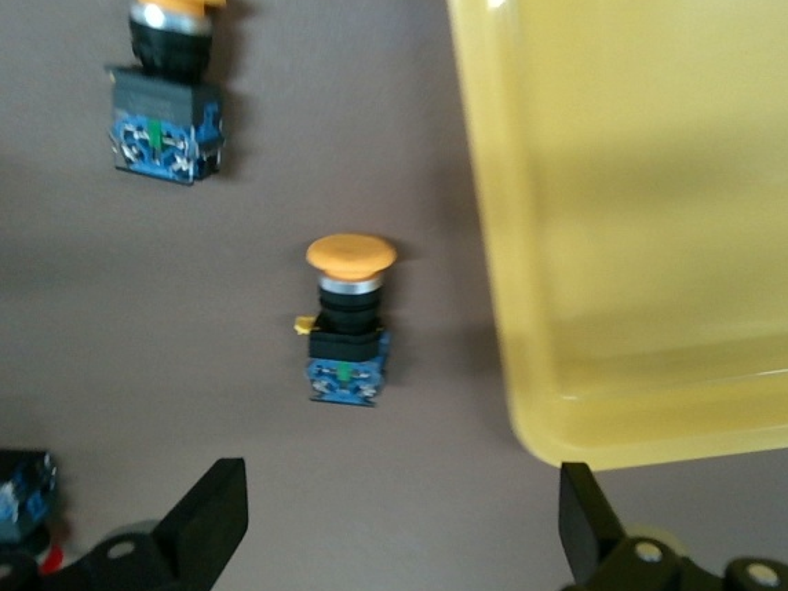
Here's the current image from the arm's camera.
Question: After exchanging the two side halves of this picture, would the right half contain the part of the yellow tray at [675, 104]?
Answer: No.

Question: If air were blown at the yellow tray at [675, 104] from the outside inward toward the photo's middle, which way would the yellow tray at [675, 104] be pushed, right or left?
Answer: Left.

